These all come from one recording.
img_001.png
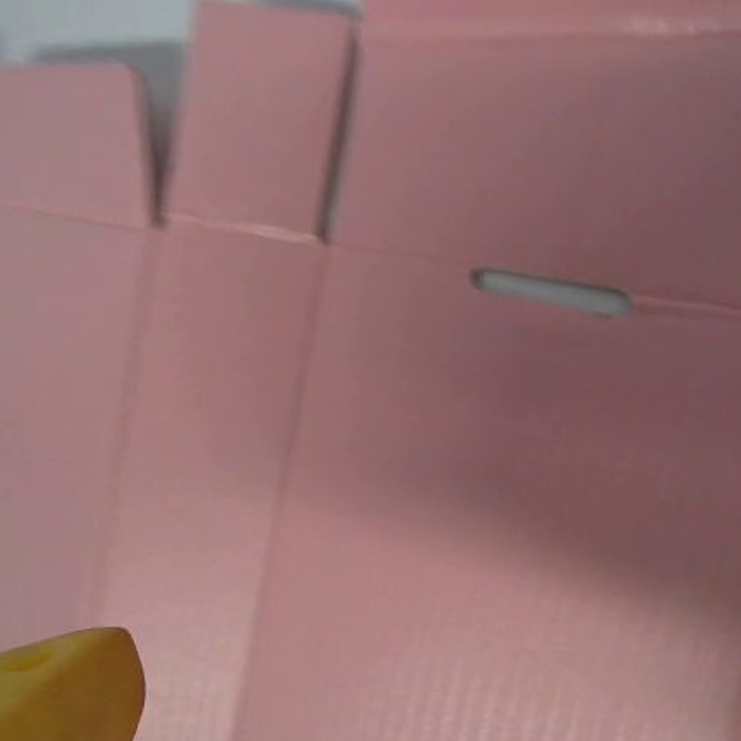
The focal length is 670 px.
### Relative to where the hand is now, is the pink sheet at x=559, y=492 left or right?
Right.

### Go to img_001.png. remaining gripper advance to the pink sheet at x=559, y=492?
About 1.0 inches.

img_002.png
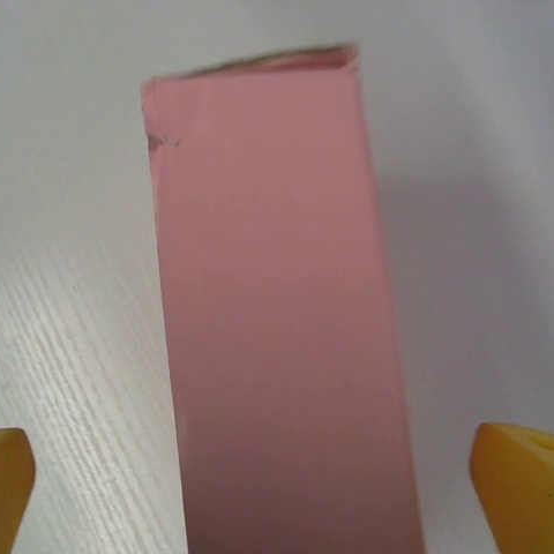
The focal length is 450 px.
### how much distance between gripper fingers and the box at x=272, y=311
About 1.4 inches.

